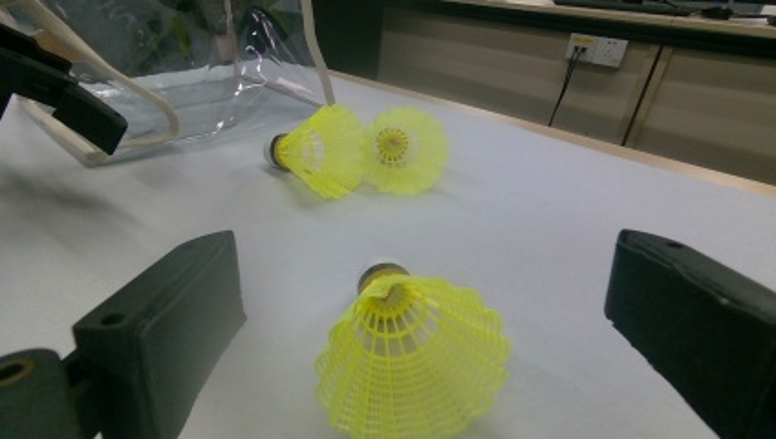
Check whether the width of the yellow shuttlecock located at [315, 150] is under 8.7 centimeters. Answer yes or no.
yes

